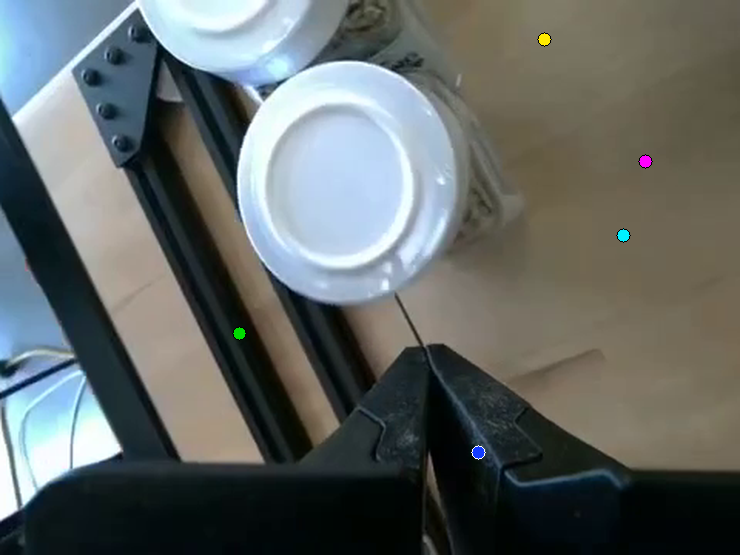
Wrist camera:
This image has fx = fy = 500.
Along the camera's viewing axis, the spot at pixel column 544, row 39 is 6.7 inches out.
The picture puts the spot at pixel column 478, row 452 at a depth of 2.6 inches.
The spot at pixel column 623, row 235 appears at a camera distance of 6.8 inches.
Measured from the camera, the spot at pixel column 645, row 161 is 6.5 inches away.
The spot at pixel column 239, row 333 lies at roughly 10.7 inches from the camera.
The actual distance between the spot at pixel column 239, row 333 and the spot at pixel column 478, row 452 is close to 8.8 inches.
